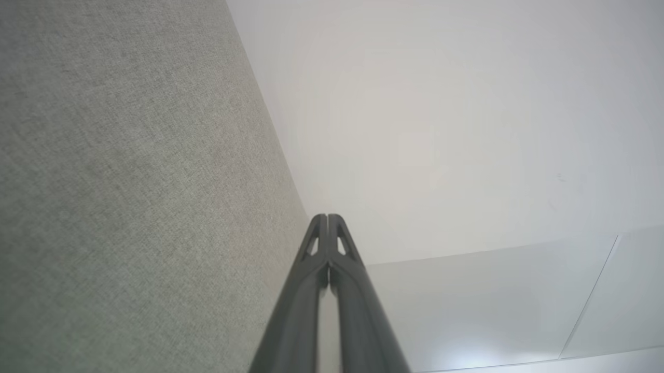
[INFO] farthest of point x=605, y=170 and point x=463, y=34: point x=605, y=170
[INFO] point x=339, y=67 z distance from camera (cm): 54.6
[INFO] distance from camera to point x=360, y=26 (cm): 49.9
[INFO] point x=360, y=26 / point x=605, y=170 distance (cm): 64.7
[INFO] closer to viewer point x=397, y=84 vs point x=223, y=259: point x=223, y=259
